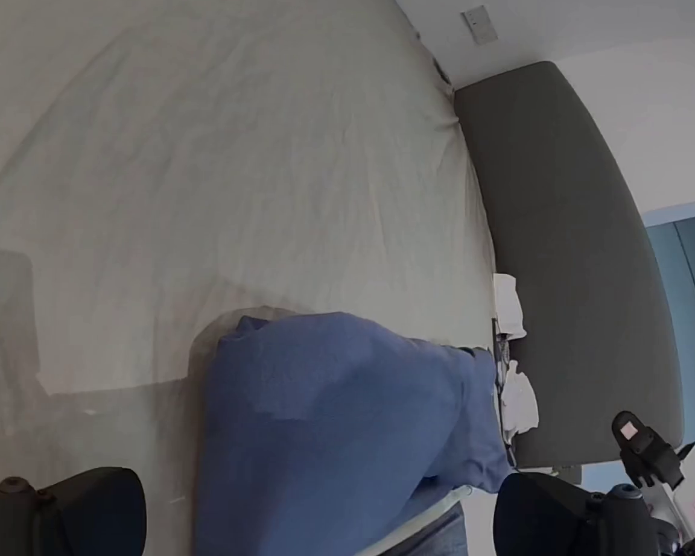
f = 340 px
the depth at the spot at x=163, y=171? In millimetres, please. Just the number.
146
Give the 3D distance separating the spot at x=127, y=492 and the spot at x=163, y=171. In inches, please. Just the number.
5.4
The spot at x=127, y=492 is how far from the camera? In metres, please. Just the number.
0.065
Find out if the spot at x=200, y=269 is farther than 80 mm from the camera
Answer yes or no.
yes
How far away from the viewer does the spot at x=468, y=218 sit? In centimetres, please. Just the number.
78.5
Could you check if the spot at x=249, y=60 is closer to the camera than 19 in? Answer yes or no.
yes
